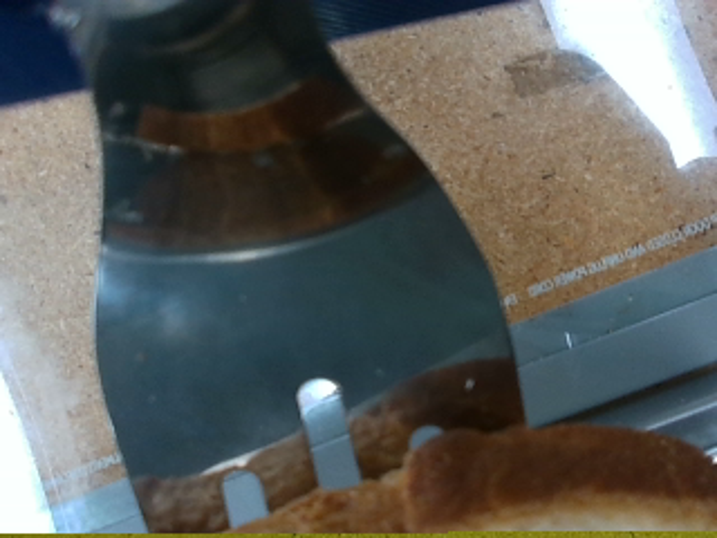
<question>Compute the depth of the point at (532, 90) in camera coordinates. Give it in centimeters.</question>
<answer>That's 21.2 cm.</answer>
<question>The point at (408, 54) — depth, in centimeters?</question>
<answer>21.3 cm or so.</answer>
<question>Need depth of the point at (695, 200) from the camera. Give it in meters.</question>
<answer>The depth is 0.211 m.</answer>
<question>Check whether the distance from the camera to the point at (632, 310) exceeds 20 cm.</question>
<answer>no</answer>
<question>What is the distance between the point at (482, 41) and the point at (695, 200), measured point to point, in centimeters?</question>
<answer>Somewhere around 8.1 cm.</answer>
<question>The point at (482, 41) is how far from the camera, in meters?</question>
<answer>Roughly 0.211 m from the viewpoint.</answer>
